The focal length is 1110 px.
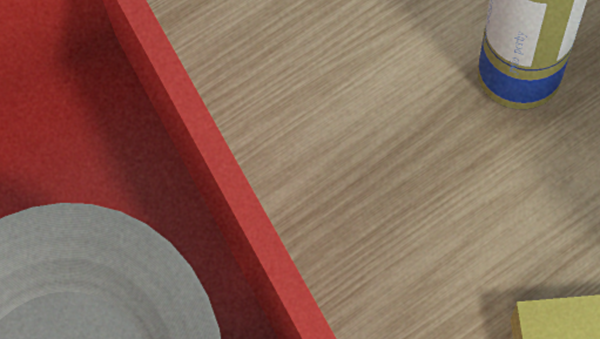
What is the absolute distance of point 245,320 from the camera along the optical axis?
25.32 inches

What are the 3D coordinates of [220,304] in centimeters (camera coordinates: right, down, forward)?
(-4.7, 7.9, 64.8)

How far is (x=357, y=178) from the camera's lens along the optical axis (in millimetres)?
683

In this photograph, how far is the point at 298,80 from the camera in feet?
2.35

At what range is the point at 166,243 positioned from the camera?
1.742 feet

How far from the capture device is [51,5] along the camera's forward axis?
0.68 meters

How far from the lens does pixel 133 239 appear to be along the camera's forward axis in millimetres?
540

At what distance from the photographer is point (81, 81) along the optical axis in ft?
2.37

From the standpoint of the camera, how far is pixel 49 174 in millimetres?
692

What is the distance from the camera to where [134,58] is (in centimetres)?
67.6
